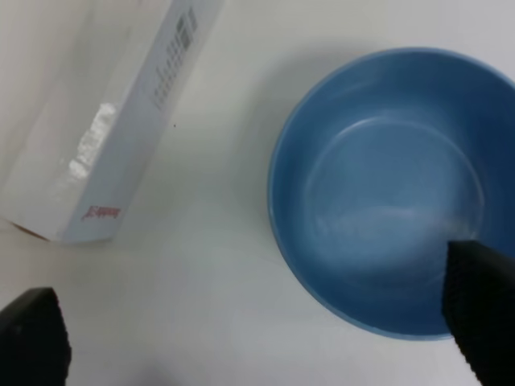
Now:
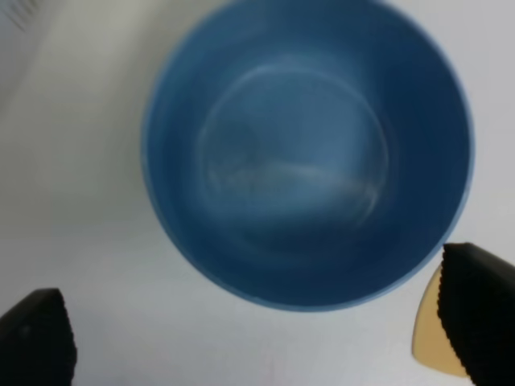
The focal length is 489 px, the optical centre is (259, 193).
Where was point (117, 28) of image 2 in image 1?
[226, 107]
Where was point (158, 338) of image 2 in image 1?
[277, 373]
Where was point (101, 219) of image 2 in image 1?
[222, 268]
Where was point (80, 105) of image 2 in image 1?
[199, 173]
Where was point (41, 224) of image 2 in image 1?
[173, 275]
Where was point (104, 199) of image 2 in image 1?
[223, 251]
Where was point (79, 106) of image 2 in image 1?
[199, 174]
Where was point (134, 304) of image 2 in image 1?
[254, 342]
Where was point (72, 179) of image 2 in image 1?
[196, 235]
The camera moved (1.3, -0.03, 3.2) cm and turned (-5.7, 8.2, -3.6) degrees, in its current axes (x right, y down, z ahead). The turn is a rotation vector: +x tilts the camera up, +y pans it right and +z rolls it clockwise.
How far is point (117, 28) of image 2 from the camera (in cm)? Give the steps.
Match in image 1: (226, 107)
Lens distortion: small
With the camera's turn undone = (226, 107) rotated by (5.7, -8.2, 3.6) degrees = (160, 49)
Shift in x = 160 − 117 = 43 px
Pixels from centre = 160 − 259 = -99 px
Depth = (focal length × move right − pixels from centre × move ahead) ÷ shift = (489 × 1.3 − (-99) × 3.2) ÷ 43 = (635.7 − (-316.8)) ÷ 43 = 952.5 ÷ 43 = 22.2 cm
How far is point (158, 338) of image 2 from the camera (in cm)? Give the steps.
Match in image 1: (277, 373)
Lens distortion: small
With the camera's turn undone = (277, 373) rotated by (5.7, -8.2, 3.6) degrees = (198, 319)
Shift in x = 198 − 158 = 40 px
Pixels from centre = 198 − 259 = -61 px
Depth = (focal length × move right − pixels from centre × move ahead) ÷ shift = (489 × 1.3 − (-61) × 3.2) ÷ 40 = (635.7 − (-195.2)) ÷ 40 = 830.9 ÷ 40 = 20.8 cm
